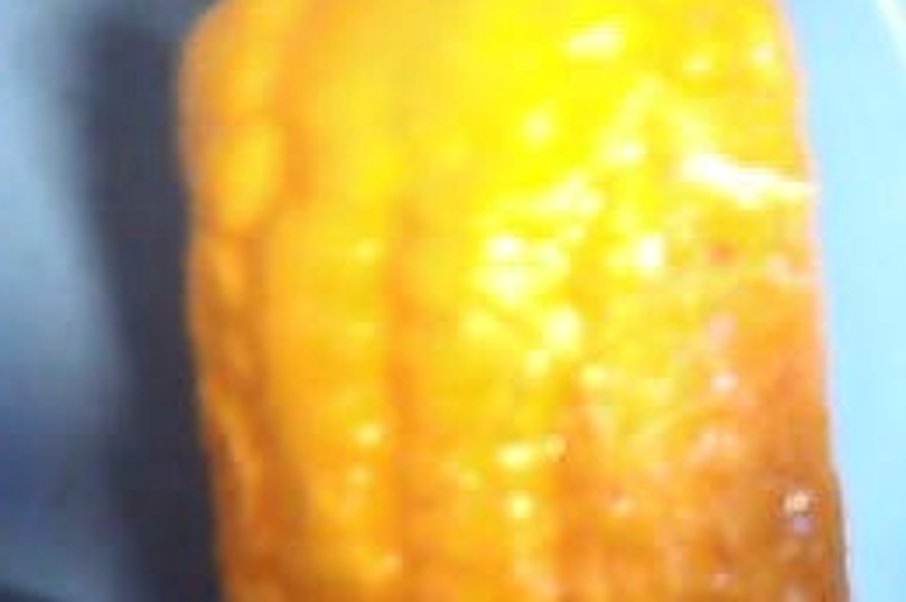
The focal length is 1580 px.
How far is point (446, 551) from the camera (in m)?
0.10
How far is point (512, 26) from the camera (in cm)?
9.9
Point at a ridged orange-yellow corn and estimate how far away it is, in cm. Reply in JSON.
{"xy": [501, 278], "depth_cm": 9.7}
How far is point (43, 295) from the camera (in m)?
0.14
